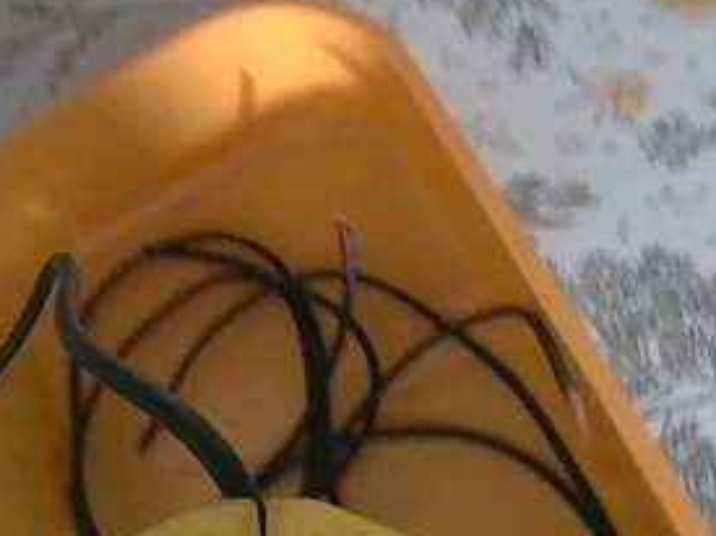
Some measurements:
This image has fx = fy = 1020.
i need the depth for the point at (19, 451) 29.9 cm
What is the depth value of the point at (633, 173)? 31.5 cm
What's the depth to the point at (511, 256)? 24.7 cm
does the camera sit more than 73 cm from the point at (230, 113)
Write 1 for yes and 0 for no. 0
